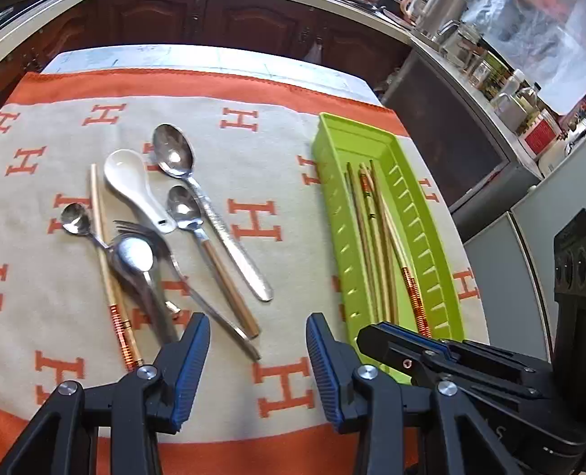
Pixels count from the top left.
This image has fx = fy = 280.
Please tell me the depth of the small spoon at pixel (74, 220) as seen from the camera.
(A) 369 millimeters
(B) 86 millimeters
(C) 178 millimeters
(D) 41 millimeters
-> (C) 178 millimeters
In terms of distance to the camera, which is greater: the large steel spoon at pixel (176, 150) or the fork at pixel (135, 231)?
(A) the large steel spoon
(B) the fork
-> (A) the large steel spoon
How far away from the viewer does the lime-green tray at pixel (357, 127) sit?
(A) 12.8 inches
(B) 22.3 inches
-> (A) 12.8 inches
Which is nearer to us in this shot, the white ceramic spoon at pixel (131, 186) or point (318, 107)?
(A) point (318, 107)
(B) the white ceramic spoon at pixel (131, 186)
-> (B) the white ceramic spoon at pixel (131, 186)
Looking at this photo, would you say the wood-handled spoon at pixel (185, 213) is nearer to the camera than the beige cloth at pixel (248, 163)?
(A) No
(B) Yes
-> (B) Yes
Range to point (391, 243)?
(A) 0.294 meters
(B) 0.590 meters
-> (A) 0.294 meters
